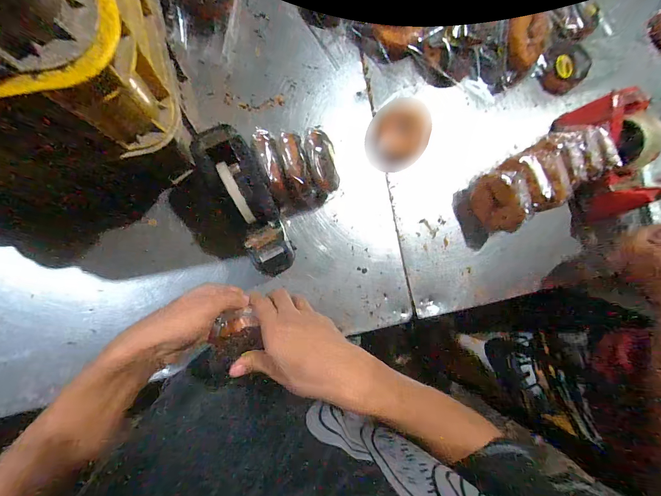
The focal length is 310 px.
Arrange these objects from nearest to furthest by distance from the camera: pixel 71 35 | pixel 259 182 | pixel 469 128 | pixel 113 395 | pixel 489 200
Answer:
pixel 71 35 < pixel 113 395 < pixel 259 182 < pixel 489 200 < pixel 469 128

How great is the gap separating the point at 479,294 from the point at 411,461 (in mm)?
378

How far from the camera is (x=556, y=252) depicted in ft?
1.894

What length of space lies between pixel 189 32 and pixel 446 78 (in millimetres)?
431

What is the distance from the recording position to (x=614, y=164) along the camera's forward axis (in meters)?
0.480

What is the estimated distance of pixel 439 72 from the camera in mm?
543

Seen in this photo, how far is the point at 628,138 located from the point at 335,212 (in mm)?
472

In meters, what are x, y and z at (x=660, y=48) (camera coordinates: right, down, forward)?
(0.679, -0.410, 0.633)

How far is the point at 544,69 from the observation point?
0.558 meters

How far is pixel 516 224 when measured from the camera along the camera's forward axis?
18.92 inches

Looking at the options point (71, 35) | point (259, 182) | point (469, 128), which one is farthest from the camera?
point (469, 128)

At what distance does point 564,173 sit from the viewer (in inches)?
18.46

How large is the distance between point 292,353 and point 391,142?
39.0cm

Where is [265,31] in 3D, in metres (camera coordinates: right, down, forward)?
(-0.109, -0.366, 0.520)

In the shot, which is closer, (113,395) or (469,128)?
(113,395)

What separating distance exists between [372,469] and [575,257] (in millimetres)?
543

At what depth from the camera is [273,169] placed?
0.424 m

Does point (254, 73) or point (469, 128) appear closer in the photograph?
point (254, 73)

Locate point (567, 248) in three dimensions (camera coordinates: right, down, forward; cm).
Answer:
(43.2, 0.1, 56.0)

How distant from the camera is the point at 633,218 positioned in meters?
0.601

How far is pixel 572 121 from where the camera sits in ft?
1.737

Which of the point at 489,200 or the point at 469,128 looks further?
the point at 469,128

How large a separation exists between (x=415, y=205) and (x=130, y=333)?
452 mm
